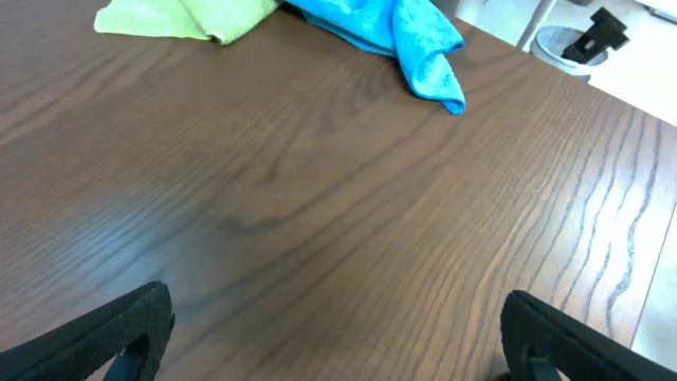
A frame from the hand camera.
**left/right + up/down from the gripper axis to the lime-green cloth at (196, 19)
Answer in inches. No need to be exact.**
left: 6 in, up: 3 in

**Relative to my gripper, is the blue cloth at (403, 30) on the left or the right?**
right

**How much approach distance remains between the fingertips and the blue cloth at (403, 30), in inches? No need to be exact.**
12 in

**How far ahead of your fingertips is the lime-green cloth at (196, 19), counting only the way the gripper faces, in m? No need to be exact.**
0.34 m

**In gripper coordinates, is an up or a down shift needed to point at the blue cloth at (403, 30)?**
up

